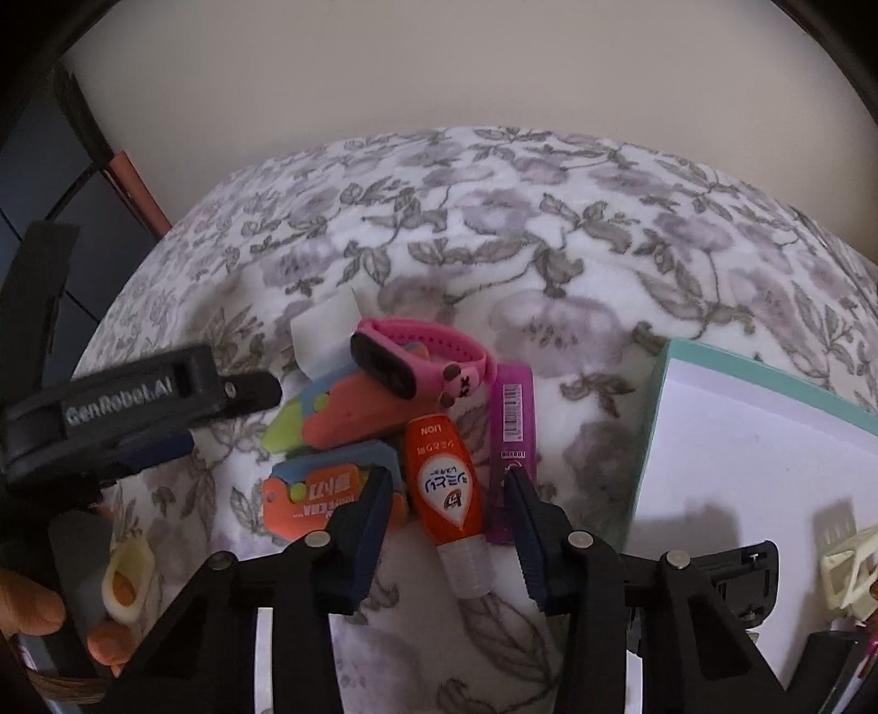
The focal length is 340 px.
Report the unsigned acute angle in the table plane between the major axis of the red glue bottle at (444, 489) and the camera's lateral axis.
77°
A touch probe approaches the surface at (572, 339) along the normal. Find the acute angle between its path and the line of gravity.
0°
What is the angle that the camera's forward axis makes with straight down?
35°
